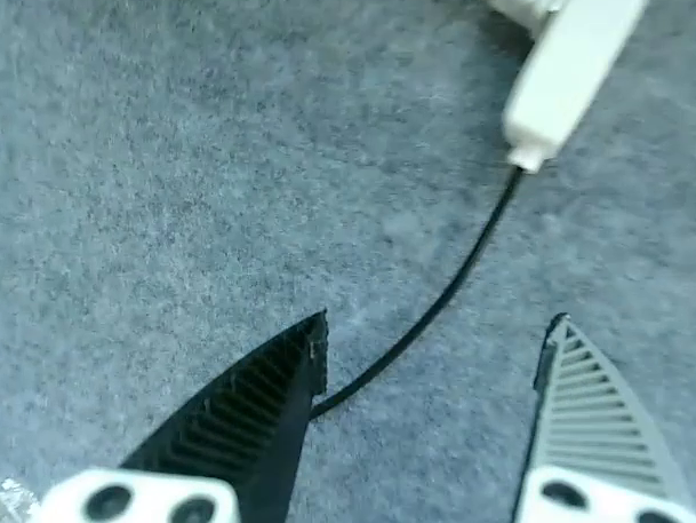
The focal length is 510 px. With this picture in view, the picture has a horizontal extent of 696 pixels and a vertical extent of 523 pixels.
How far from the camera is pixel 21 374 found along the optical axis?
26.6cm

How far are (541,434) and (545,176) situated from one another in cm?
12.7

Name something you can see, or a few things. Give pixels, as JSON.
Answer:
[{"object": "thin cord", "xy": [447, 294]}]

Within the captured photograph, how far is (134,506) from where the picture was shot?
0.073 metres

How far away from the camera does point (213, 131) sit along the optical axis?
238 millimetres

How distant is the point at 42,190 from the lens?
26.8cm

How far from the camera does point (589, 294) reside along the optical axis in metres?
0.185

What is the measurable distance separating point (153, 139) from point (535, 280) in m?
0.184

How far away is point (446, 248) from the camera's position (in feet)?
0.663

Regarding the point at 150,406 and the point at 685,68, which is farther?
the point at 150,406

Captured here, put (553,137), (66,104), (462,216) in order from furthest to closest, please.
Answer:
(66,104) → (462,216) → (553,137)

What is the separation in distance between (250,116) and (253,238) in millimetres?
55

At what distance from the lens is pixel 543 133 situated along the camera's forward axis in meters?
0.162

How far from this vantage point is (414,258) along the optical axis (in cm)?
20.6

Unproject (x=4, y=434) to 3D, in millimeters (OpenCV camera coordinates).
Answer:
(-178, 89, 267)

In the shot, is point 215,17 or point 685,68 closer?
point 685,68

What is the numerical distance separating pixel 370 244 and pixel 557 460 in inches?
5.41

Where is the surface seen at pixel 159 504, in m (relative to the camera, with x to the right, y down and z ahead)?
(-0.026, 0.034, 0.073)
